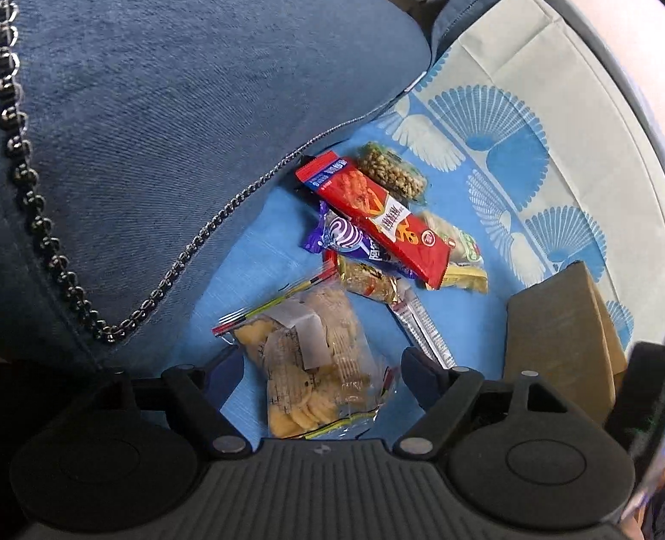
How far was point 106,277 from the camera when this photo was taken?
0.248 ft

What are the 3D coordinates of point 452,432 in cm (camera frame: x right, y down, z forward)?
(2.7, 3.6, 6.1)

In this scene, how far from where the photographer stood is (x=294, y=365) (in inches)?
5.52

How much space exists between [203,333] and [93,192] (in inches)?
4.28

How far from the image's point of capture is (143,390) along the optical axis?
0.08m

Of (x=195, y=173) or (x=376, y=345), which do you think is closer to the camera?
(x=195, y=173)

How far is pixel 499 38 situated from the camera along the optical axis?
0.40 m

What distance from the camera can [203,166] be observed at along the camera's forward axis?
104 mm

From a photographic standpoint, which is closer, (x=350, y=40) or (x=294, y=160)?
(x=350, y=40)

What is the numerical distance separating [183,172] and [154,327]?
0.06 meters

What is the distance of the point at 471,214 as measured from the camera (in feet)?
1.57

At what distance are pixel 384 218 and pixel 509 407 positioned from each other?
0.20 m

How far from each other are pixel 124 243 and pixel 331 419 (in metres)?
0.11

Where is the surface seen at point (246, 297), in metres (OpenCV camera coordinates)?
(-0.050, 0.016, 0.180)

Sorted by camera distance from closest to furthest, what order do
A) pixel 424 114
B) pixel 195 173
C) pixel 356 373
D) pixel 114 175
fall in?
pixel 114 175 < pixel 195 173 < pixel 356 373 < pixel 424 114

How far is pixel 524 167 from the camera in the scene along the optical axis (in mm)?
507

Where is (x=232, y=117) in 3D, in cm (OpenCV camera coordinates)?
(-3.5, -5.4, 9.9)

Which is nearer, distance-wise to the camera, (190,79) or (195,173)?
(190,79)

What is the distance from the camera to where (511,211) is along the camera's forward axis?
1.801 feet

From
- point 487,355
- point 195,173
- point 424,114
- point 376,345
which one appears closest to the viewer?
point 195,173

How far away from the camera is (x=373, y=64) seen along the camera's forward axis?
0.20 m

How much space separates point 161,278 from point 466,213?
46.6 centimetres
